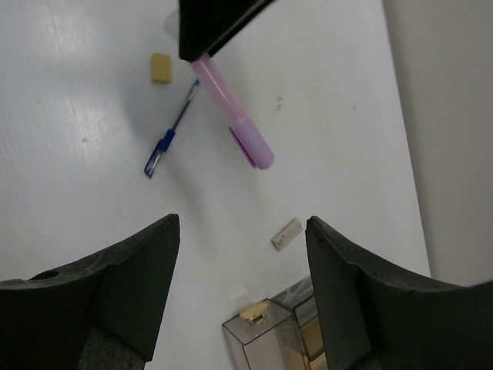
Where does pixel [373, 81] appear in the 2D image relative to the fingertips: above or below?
above
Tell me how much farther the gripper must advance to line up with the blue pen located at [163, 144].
19.6 cm
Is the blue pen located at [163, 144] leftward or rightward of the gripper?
left
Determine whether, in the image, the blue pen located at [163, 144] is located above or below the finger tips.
above
